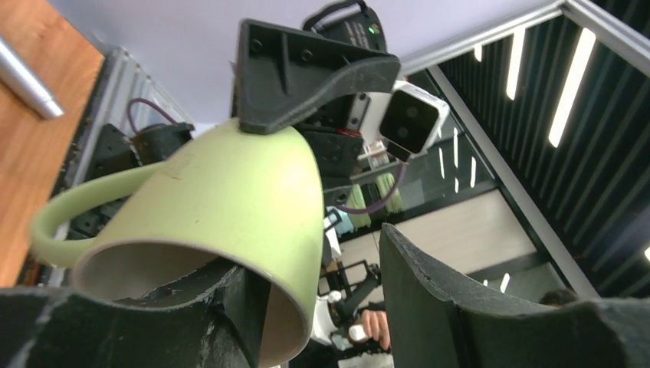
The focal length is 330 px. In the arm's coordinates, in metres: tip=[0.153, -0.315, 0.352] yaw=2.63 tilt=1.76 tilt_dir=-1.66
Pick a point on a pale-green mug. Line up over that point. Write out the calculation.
Pale-green mug: pixel (226, 201)
Spot straight below the gripper: left of the picture
Offset right in the picture ≈ -0.040 m (measured in the arm's xy plane; from this camera angle, the point appears right of the landing spot)
Offset up in the picture ≈ -0.033 m
Picture right, in the arm's axes = (cos(yaw), sin(yaw)) = (cos(2.63), sin(2.63)) = (-0.872, 0.490)
Picture up, in the arm's axes = (-sin(yaw), cos(yaw)) = (-0.490, -0.872)
Move = offset right × picture right + offset up × picture up = -0.040 × (-0.872, 0.490) + (-0.033) × (-0.490, -0.872) = (0.051, 0.009) m
New position = tip + move = (0.153, -0.315) + (0.051, 0.009) = (0.204, -0.306) m
Length of the move = √(0.051² + 0.009²) = 0.052 m
Already lined up (within 0.02 m)? 0.052 ≥ 0.02, so no
